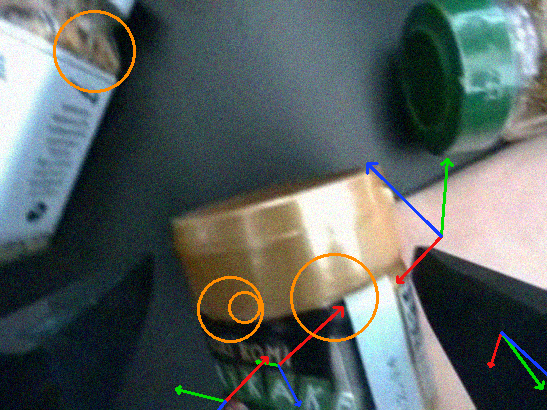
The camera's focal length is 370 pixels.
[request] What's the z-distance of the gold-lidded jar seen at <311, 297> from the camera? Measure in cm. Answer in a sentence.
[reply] In this image, the depth of the gold-lidded jar seen at <311, 297> is roughly 8.0cm.
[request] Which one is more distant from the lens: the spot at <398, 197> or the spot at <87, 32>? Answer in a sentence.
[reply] Between the spot at <398, 197> and the spot at <87, 32>, the more distant from the lens is the spot at <398, 197>.
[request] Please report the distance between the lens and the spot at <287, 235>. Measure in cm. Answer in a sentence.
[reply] Seen from the camera, the spot at <287, 235> lies at a depth of 7.9cm.
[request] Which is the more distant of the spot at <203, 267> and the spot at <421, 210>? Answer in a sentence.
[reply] Between the spot at <421, 210> and the spot at <203, 267>, the one that lies farther from the camera is the spot at <421, 210>.
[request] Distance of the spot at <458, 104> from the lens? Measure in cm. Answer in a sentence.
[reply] The distance between the lens and the spot at <458, 104> is 10.0cm.
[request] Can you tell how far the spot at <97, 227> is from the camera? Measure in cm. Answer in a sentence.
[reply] The estimated depth of the spot at <97, 227> from the camera is 14.4cm.
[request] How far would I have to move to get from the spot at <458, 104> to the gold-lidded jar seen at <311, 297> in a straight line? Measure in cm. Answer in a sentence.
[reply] The 3D distance between the spot at <458, 104> and the gold-lidded jar seen at <311, 297> comes to 6.4cm.
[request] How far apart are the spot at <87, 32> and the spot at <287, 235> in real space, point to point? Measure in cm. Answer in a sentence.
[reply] The segment joining the spot at <87, 32> and the spot at <287, 235> has a length of 9.0cm.
